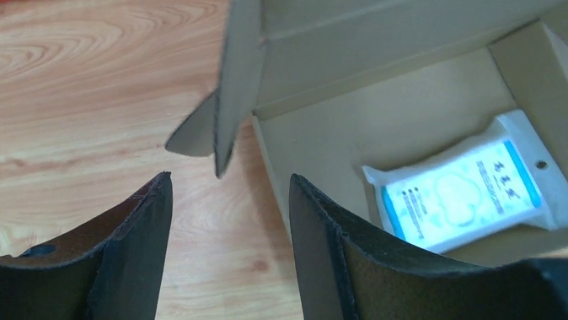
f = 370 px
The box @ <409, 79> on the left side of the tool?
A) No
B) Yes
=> A
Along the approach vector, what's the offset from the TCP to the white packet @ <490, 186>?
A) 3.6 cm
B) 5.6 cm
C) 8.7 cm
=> C
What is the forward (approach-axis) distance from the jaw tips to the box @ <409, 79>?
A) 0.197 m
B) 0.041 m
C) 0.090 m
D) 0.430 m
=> A
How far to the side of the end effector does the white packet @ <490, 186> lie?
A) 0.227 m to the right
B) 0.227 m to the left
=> A
